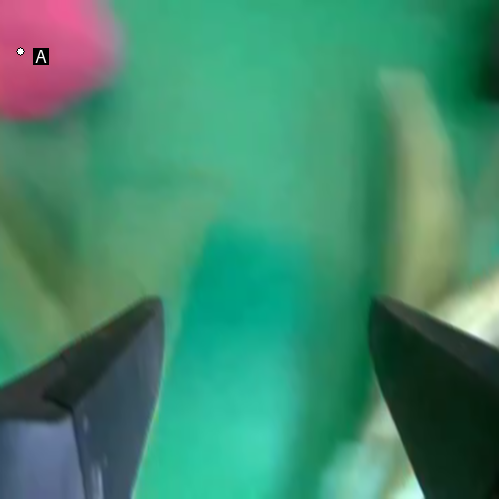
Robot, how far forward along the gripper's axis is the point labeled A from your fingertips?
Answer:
2.3 centimetres
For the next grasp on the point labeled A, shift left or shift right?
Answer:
left
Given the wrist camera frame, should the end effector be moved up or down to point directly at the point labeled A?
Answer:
up
